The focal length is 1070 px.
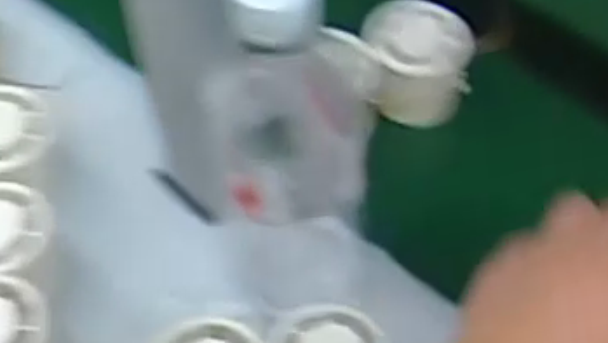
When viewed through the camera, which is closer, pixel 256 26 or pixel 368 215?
pixel 256 26

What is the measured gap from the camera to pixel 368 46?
624 millimetres

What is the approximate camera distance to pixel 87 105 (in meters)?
0.634

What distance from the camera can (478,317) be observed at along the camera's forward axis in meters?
0.391

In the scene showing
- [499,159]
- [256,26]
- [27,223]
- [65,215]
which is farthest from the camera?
[499,159]

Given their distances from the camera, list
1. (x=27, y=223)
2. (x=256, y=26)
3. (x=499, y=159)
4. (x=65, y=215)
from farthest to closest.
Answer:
(x=499, y=159)
(x=65, y=215)
(x=27, y=223)
(x=256, y=26)

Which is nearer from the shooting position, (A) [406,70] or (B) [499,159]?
(A) [406,70]

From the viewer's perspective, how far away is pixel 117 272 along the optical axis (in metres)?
0.600

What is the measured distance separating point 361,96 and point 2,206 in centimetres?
21.0

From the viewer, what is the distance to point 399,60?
0.627m

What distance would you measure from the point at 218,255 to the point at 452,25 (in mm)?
193

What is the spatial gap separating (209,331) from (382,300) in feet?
0.324

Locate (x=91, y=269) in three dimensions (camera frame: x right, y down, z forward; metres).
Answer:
(-0.118, 0.054, 0.601)

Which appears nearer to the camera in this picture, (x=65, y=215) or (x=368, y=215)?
(x=65, y=215)

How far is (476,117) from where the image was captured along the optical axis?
70.1 cm

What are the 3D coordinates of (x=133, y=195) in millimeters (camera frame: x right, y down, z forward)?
(-97, 14, 613)

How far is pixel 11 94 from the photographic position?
1.950 ft

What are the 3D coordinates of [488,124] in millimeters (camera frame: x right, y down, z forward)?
(122, -31, 699)

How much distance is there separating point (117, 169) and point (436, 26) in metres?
0.205

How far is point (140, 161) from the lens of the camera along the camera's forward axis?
0.622m

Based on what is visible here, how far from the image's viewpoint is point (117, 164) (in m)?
0.621

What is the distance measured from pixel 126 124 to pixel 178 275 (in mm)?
98

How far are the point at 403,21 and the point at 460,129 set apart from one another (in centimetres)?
10.4
